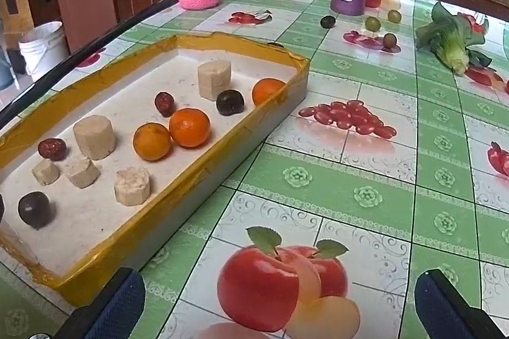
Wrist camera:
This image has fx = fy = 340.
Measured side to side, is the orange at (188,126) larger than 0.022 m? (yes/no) yes
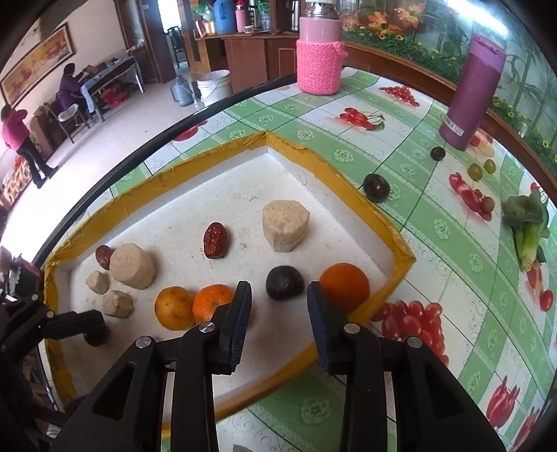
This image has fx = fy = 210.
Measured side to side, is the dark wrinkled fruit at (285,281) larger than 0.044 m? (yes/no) no
